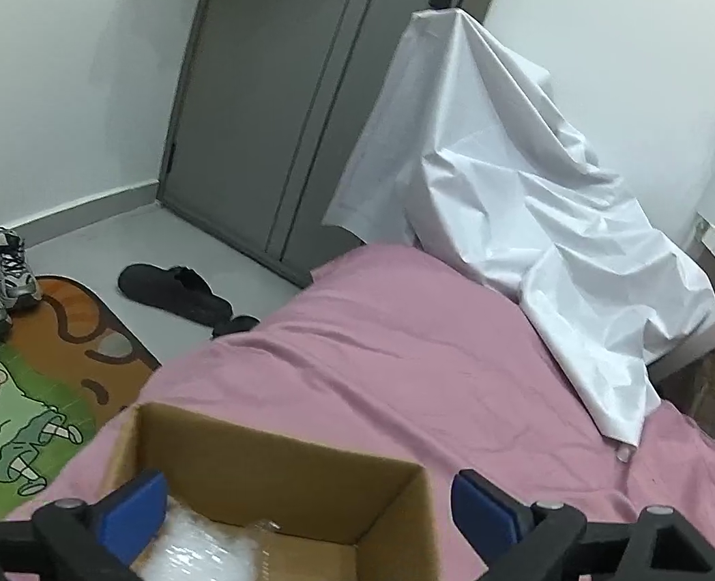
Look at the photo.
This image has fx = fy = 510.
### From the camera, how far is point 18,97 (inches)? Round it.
About 35in.

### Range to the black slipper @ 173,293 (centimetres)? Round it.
107cm from the camera.

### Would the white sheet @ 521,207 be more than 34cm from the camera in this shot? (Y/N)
Y

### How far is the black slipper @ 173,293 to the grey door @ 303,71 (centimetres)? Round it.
I'd say 62cm.

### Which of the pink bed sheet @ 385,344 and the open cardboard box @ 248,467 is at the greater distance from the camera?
The pink bed sheet is the more distant one.

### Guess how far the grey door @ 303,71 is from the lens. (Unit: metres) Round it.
Depth: 1.18m.

